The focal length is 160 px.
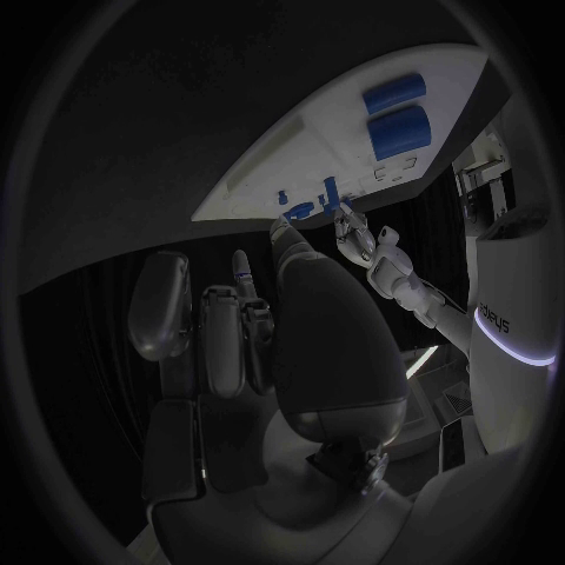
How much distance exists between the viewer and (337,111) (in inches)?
3.91

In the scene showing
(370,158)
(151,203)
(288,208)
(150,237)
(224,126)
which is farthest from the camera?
(288,208)

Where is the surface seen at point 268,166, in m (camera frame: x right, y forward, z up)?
(-0.010, 0.142, 0.092)

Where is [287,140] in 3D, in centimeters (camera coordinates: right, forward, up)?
(0.7, 11.3, 9.5)

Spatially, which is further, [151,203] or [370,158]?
[370,158]

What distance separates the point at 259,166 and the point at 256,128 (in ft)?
0.10

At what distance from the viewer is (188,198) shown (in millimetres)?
184

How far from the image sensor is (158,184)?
0.422 ft

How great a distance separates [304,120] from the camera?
0.10 meters

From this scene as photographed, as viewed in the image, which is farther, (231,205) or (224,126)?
(231,205)

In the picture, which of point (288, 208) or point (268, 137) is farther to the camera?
point (288, 208)

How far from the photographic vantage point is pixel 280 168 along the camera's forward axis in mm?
153

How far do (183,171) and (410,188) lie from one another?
0.63m

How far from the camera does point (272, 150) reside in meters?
0.12

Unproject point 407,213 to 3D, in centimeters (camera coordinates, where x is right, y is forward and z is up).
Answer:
(113.8, 107.0, 48.1)

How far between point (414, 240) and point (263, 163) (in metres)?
1.55

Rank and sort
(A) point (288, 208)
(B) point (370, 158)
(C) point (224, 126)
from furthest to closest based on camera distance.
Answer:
1. (A) point (288, 208)
2. (B) point (370, 158)
3. (C) point (224, 126)

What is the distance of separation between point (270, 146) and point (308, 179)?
0.09 metres

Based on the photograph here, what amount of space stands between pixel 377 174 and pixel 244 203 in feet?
0.71

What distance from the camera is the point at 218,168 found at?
0.498ft

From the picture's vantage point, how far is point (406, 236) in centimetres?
113.0

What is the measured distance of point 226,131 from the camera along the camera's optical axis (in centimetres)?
10.7

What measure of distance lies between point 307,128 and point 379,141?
7.2cm
